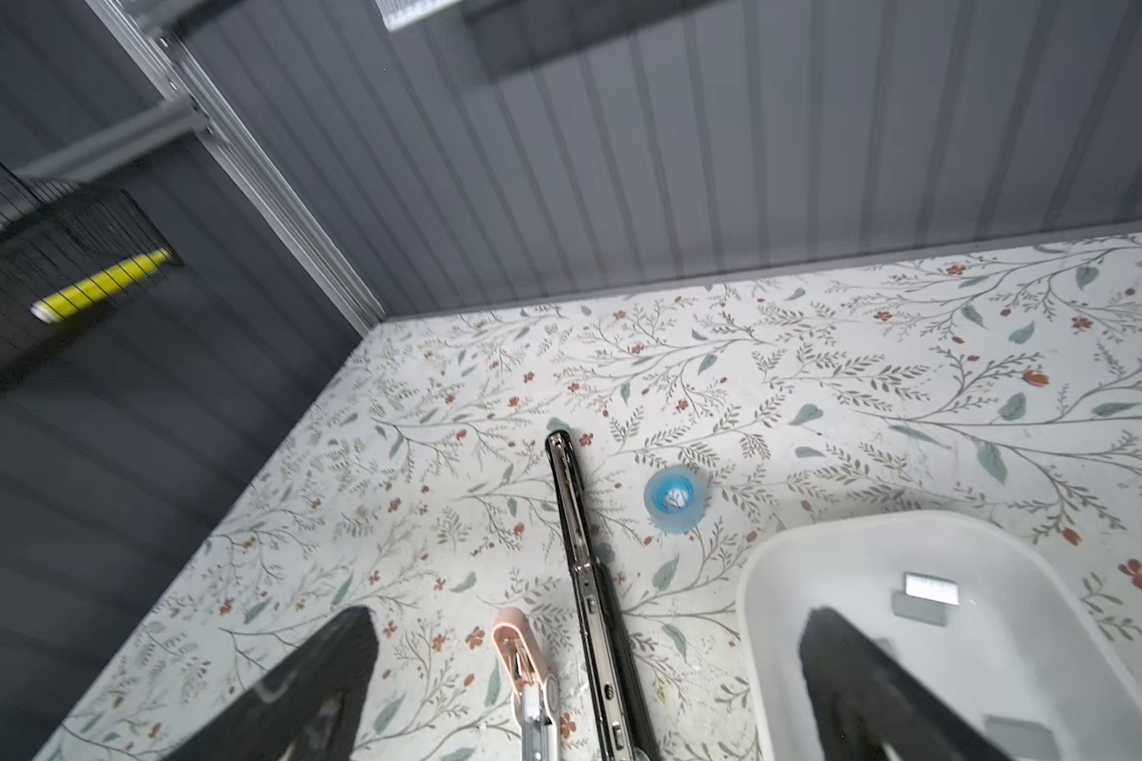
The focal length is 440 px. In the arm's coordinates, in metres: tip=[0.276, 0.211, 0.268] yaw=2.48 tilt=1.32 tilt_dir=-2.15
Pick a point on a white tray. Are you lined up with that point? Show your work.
White tray: pixel (753, 584)
Where the gripper would land, going straight down: below the picture
Gap right in the picture ≈ 0.045 m
Gap up in the picture ≈ 0.088 m
Picture right, in the arm's axes = (cos(yaw), sin(yaw)) = (cos(2.48), sin(2.48)) = (-0.789, 0.614)
Picture up, in the arm's axes = (-sin(yaw), cos(yaw)) = (-0.614, -0.789)
Move = gap right × picture right + gap up × picture up = 0.045 × (-0.789, 0.614) + 0.088 × (-0.614, -0.789) = (-0.090, -0.042) m
New position = tip + move = (0.276, 0.211) + (-0.090, -0.042) = (0.186, 0.169) m
Distance to move = √((-0.090)² + (-0.042)²) = 0.099 m
Lined up (within 0.02 m)? 0.099 ≥ 0.02, so no
